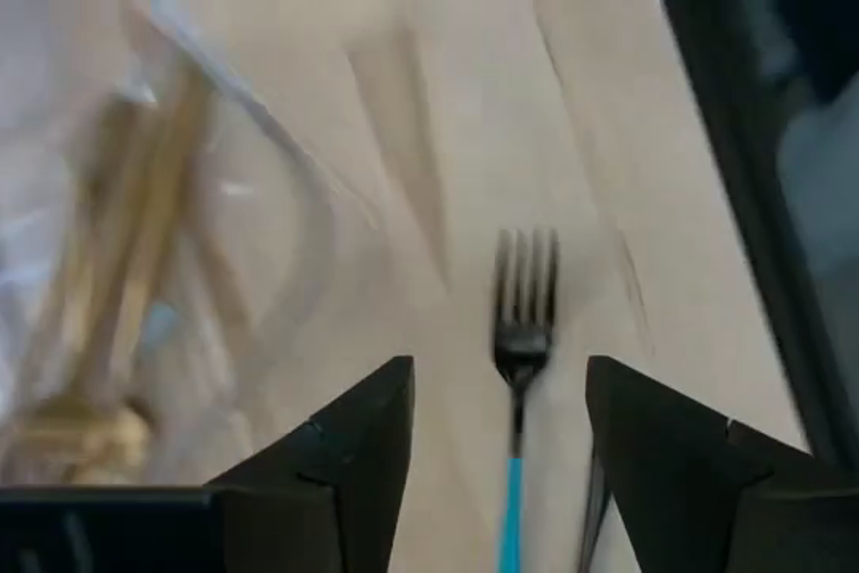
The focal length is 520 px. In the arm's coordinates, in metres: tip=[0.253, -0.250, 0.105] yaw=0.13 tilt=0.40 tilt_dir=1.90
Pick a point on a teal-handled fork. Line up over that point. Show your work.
Teal-handled fork: at (522, 344)
Where the gripper would land: (505, 344)
Offset right in the image ~ 0.007 m
Offset up in the image ~ 0.000 m
Image right, in the arm's axes = (cos(yaw), sin(yaw)) = (cos(0.13), sin(0.13)) = (0.992, 0.130)
Image up, in the arm's axes = (-sin(yaw), cos(yaw)) = (-0.130, 0.992)
Move = offset right * image right + offset up * image up = 0.007 * (0.992, 0.130) + 0.000 * (-0.130, 0.992) = (0.007, 0.001) m
Target = tip + move = (0.253, -0.250) + (0.007, 0.001) = (0.260, -0.249) m
Distance to move = sqrt(0.007**2 + 0.001**2) = 0.007 m
Lined up before the move (within 0.02 m)? 0.007 < 0.02, so yes
